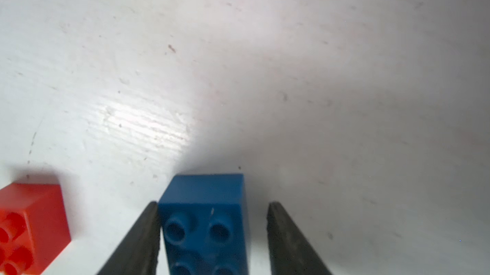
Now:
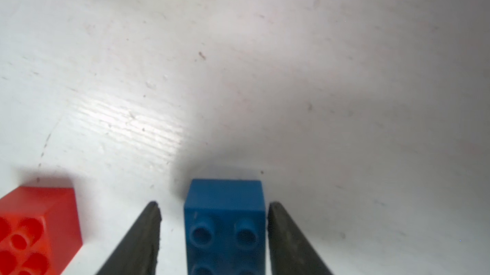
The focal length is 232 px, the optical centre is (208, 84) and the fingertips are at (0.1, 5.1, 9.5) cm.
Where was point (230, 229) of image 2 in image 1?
[204, 224]
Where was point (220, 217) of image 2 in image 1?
[194, 212]
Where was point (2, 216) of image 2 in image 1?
out of view
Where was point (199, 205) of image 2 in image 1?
[174, 200]
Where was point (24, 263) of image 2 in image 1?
[9, 256]
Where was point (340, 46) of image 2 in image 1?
[313, 30]
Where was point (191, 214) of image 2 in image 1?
[165, 209]
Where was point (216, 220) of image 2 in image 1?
[190, 215]
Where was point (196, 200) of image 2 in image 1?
[170, 195]
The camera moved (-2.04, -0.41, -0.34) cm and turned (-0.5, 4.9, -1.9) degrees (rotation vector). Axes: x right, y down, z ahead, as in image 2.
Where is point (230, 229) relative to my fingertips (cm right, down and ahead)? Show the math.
Match in image 1: (204, 224)
Lens distortion: small
Corrected for the turn = (204, 224) rotated by (0.5, -4.9, 1.9) degrees = (180, 222)
Disparity in x = 180 - 230 = -50 px
Pixels from centre = 180 - 208 = -28 px
Depth = (focal length · move right - pixels from centre · move ahead) / disparity = (232 · (-2.04) - (-28) · (-0.34)) / (-50) = (-473.28 - 9.52) / (-50) = -482.8 / (-50) = 9.7 cm
Right of the camera ≈ 0.9 cm
Down from the camera ≈ 5.7 cm
From the fingertips = (right, down, depth) - fingertips = (0.9, 5.7, 9.7) - (0.1, 5.1, 9.5) = (0.8, 0.6, 0.2) cm
Between the fingers? yes
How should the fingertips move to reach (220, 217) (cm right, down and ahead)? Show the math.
Match in image 1: (194, 212)
Lens distortion: small
Corrected for the turn = (194, 212) rotated by (0.5, -4.9, 1.9) degrees = (170, 210)
Disparity in x = 170 - 220 = -50 px
Pixels from centre = 170 - 208 = -38 px
Depth = (focal length · move right - pixels from centre · move ahead) / disparity = (232 · (-2.04) - (-38) · (-0.34)) / (-50) = (-473.28 - 12.92) / (-50) = -486.2 / (-50) = 9.7 cm
Right of the camera ≈ 0.5 cm
Down from the camera ≈ 5.2 cm
From the fingertips = (right, down, depth) - fingertips = (0.5, 5.2, 9.7) - (0.1, 5.1, 9.5) = (0.4, 0.1, 0.2) cm
Between the fingers? yes
